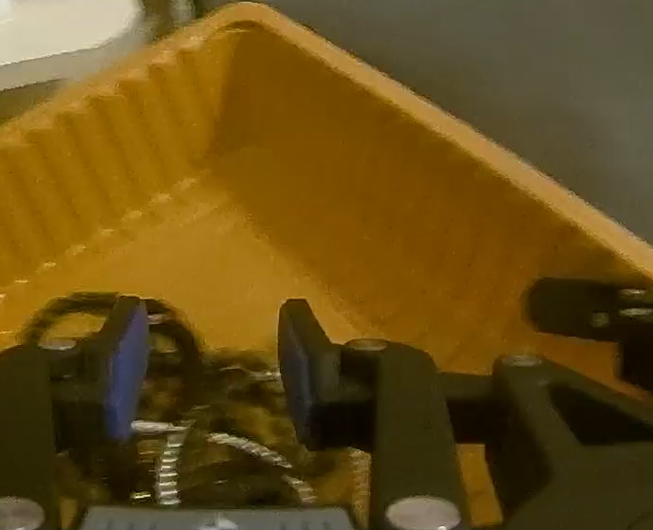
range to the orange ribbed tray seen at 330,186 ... 32.0 centimeters
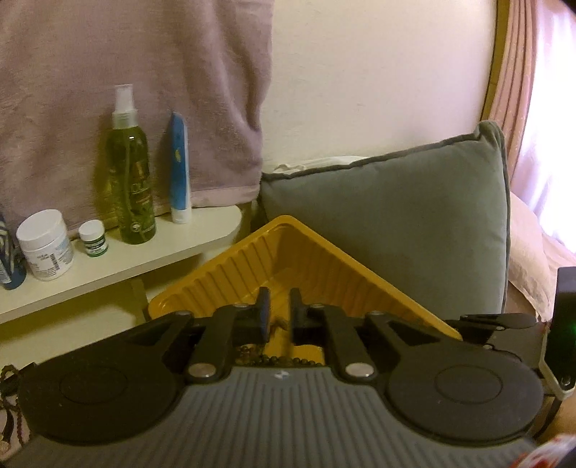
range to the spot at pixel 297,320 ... 10.1 centimeters
